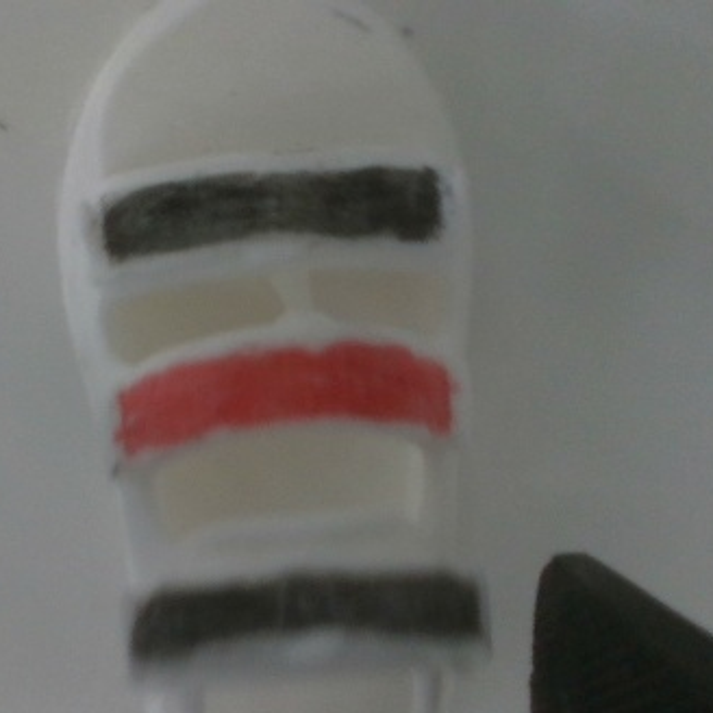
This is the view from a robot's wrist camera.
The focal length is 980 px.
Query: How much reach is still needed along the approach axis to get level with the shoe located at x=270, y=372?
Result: Something like 1.9 cm.
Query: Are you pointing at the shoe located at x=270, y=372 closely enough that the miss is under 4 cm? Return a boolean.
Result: true
